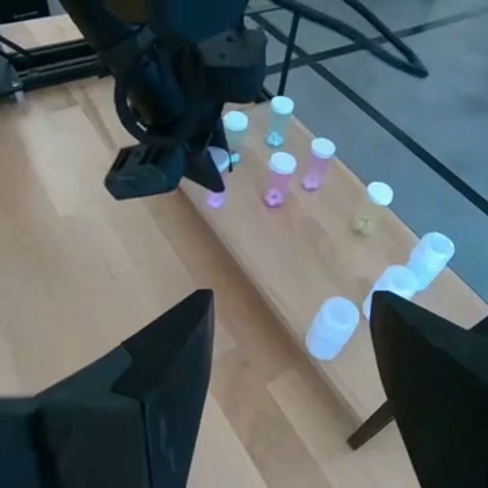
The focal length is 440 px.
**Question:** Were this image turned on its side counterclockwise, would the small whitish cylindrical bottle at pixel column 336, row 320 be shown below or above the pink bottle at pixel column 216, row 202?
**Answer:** Above

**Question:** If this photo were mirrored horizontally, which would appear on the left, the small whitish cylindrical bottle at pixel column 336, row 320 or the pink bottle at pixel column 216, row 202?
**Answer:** The small whitish cylindrical bottle

